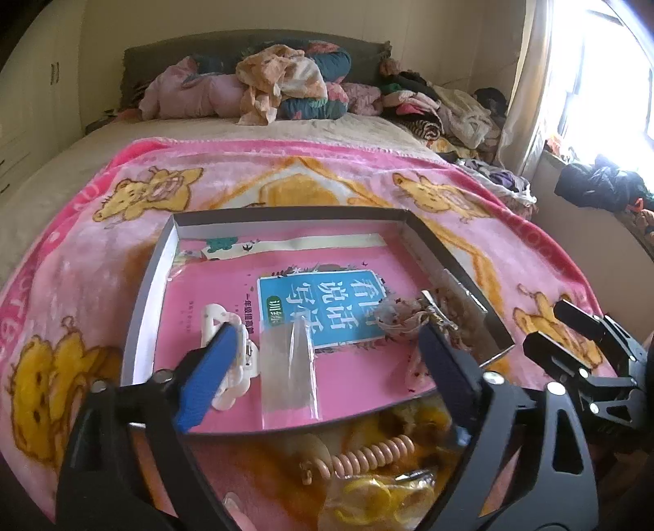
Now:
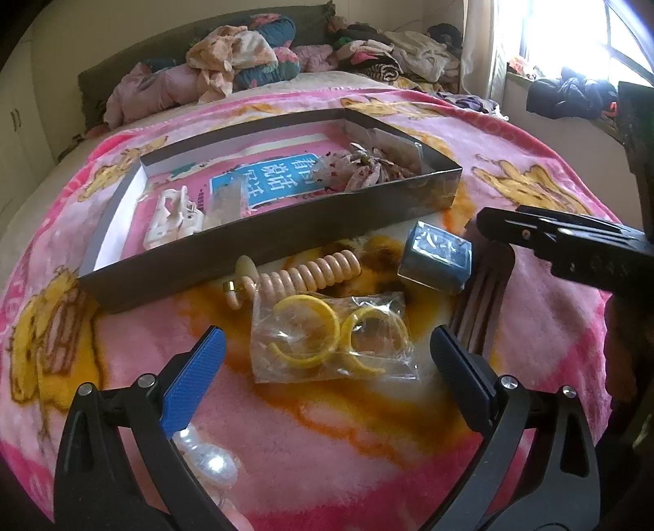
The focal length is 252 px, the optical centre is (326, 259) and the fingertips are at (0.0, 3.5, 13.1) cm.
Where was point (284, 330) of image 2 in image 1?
[350, 505]
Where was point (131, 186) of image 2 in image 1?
[163, 256]
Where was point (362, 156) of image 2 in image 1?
[432, 315]
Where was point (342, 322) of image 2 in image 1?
[393, 499]
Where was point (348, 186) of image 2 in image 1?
[414, 354]
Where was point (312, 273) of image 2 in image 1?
[375, 456]
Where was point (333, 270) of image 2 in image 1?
[393, 453]
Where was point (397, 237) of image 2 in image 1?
[443, 410]
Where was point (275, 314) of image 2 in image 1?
[344, 494]
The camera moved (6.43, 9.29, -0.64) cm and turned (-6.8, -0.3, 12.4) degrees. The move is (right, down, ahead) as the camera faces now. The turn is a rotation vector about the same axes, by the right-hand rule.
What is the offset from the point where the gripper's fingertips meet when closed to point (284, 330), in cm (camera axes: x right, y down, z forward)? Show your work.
Same point in image 1: (350, 505)
Lens distortion: too large to triangulate
Depth ≈ 11.7 cm
Right of the camera = (x - centre x) * depth / focal length = (284 - 326) * 11.7 / 252 = -1.9 cm
Down from the camera = (y - centre y) * depth / focal length = (330 - 259) * 11.7 / 252 = 3.3 cm
From the fingertips = (right, down, depth) - fingertips = (-1.9, 3.3, 11.7) - (0.0, 3.5, 13.1) = (-1.9, -0.2, -1.4) cm
Would closing now pinch that exact spot? yes
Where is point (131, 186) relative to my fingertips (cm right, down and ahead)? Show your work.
Same point in image 1: (163, 256)
Lens distortion: too large to triangulate
Depth ≈ 21.5 cm
Right of the camera ≈ -22.2 cm
Down from the camera ≈ -8.3 cm
From the fingertips = (right, down, depth) - fingertips = (-22.2, -8.3, 21.5) - (0.0, 3.5, 13.1) = (-22.2, -11.8, 8.4) cm
Would closing now pinch that exact spot? no
